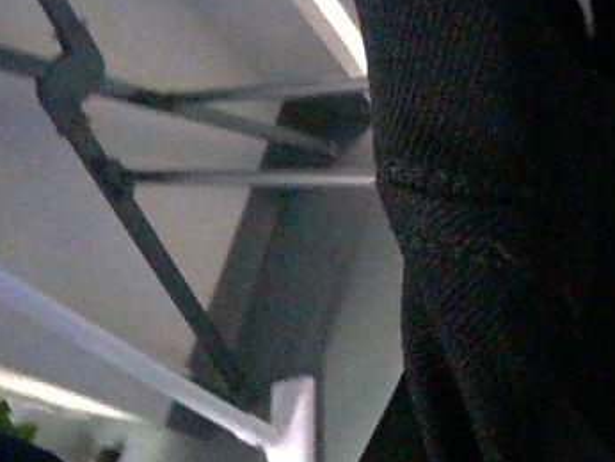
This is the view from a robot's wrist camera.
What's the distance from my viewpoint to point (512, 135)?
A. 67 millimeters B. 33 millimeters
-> A
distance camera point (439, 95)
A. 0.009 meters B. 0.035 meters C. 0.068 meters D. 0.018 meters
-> C
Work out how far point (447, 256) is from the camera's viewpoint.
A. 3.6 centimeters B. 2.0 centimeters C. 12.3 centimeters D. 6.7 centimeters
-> D
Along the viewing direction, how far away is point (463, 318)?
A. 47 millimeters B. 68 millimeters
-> B
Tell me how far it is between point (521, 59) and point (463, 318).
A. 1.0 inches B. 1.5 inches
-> A
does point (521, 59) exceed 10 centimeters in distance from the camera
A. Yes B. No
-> B
